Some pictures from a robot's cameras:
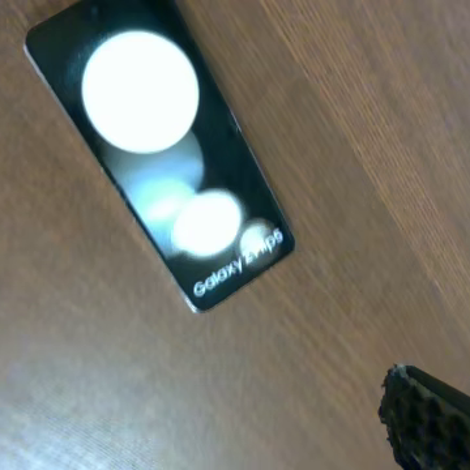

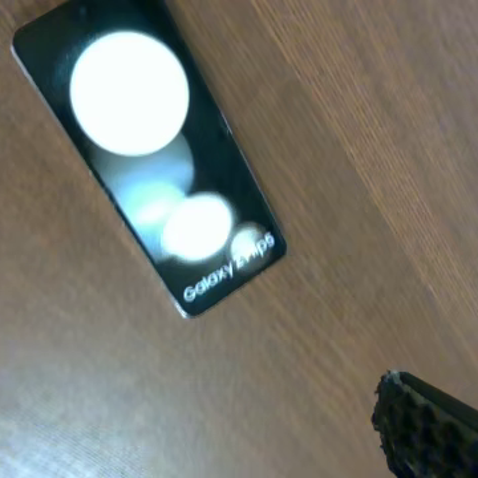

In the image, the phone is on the left.
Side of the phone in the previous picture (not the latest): left.
